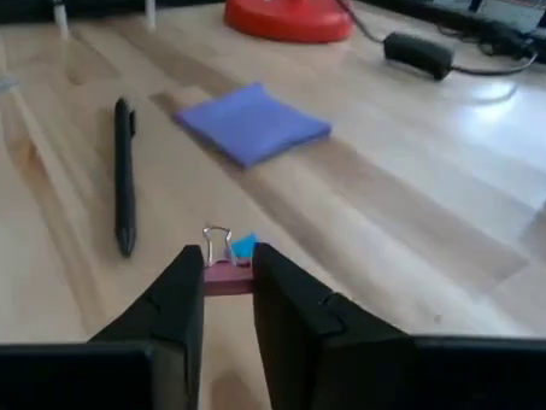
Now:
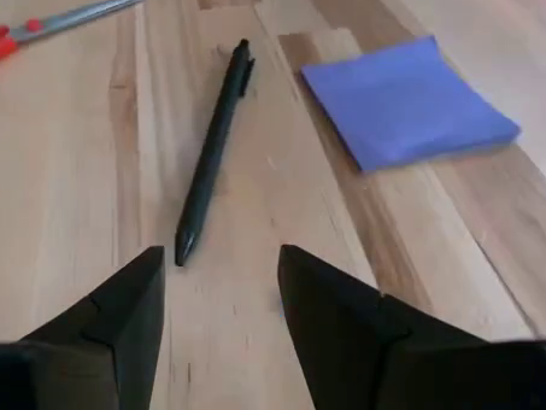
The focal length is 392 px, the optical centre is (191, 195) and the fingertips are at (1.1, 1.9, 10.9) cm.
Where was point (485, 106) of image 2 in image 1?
[306, 116]
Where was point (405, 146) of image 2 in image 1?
[267, 145]
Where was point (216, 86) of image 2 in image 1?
[109, 132]
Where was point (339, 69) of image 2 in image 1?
[202, 108]
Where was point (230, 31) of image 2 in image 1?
[106, 97]
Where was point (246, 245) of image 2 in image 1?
[178, 230]
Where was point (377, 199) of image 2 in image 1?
[263, 182]
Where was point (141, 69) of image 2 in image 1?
[34, 130]
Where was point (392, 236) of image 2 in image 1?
[284, 203]
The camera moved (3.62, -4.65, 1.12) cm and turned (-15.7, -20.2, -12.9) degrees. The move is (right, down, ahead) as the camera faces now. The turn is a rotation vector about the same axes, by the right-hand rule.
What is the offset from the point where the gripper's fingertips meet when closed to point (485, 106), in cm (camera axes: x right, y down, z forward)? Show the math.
In image 1: (306, 116)
Lens distortion: small
Without the rotation = (306, 116) rotated by (15.7, 20.2, 12.9) degrees = (541, 20)
Parallax in y = 20 - 106 = -86 px
Pixels from centre = 20 - 195 = -175 px
Depth = (focal length * move down - pixels from centre * move ahead) / parallax = (392 * (-4.65) - (-175) * 1.12) / (-86) = (-1822.8 - (-196)) / (-86) = -1626.8 / (-86) = 18.9 cm
Right of the camera = (x - centre x) * depth / focal length = (485 - 191) * 18.9 / 392 = 14.2 cm
Down from the camera = (y - centre y) * depth / focal length = (106 - 195) * 18.9 / 392 = -4.3 cm
From the fingertips = (right, down, depth) - fingertips = (14.2, -4.3, 18.9) - (1.1, 1.9, 10.9) = (13.1, -6.2, 8.0) cm
Is that point where the fingertips would close? no
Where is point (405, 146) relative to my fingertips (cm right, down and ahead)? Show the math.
In image 1: (267, 145)
Lens distortion: small
Without the rotation = (267, 145) rotated by (15.7, 20.2, 12.9) degrees = (467, 52)
Parallax in y = 52 - 146 = -94 px
Pixels from centre = 52 - 195 = -143 px
Depth = (focal length * move down - pixels from centre * move ahead) / parallax = (392 * (-4.65) - (-143) * 1.12) / (-94) = (-1822.8 - (-160.16)) / (-94) = -1662.64 / (-94) = 17.7 cm
Right of the camera = (x - centre x) * depth / focal length = (405 - 191) * 17.7 / 392 = 9.7 cm
Down from the camera = (y - centre y) * depth / focal length = (146 - 195) * 17.7 / 392 = -2.2 cm
From the fingertips = (right, down, depth) - fingertips = (9.7, -2.2, 17.7) - (1.1, 1.9, 10.9) = (8.6, -4.1, 6.8) cm
Is that point where the fingertips would close? no
